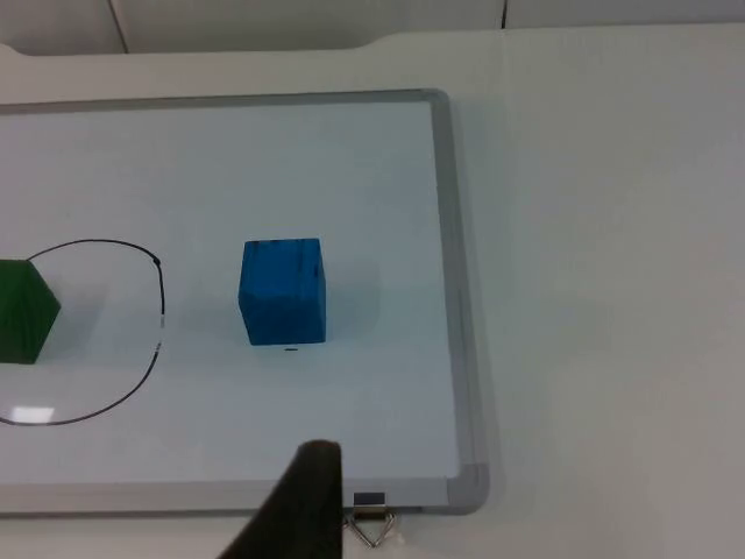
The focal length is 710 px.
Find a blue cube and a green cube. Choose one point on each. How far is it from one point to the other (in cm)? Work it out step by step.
Blue cube: pixel (282, 292), depth: about 42.4 cm
Green cube: pixel (23, 312), depth: about 44.9 cm
Offset across the image: about 16.5 cm
Depth offset = 44.9 - 42.4 = 2.5 cm
Distance = sqrt(offset across the image^2 + depth offset^2) = sqrt(16.5^2 + 2.5^2) = 16.7 cm
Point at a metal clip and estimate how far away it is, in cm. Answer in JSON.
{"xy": [370, 530], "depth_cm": 38.7}
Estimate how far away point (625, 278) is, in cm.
48.9
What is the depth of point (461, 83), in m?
0.65
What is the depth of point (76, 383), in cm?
45.5
